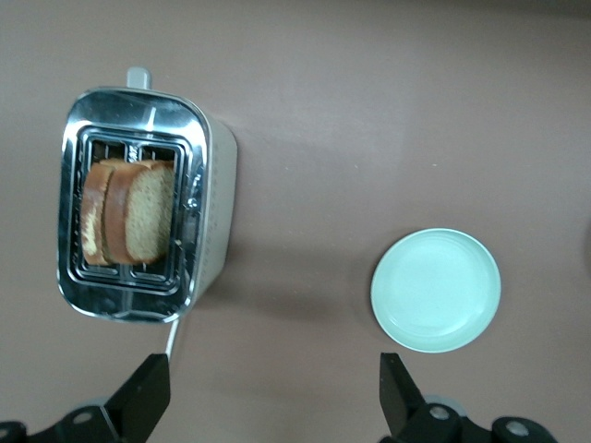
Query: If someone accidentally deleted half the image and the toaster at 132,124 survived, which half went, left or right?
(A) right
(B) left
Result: A
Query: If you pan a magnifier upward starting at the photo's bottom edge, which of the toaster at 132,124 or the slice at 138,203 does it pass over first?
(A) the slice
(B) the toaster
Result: A
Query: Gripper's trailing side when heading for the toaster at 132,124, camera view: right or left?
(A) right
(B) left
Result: A
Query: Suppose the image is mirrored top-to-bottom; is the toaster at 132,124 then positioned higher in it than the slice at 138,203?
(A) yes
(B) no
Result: B
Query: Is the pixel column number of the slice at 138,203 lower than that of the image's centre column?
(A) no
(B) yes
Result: B
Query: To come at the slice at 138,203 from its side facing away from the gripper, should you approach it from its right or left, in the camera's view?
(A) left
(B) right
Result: A
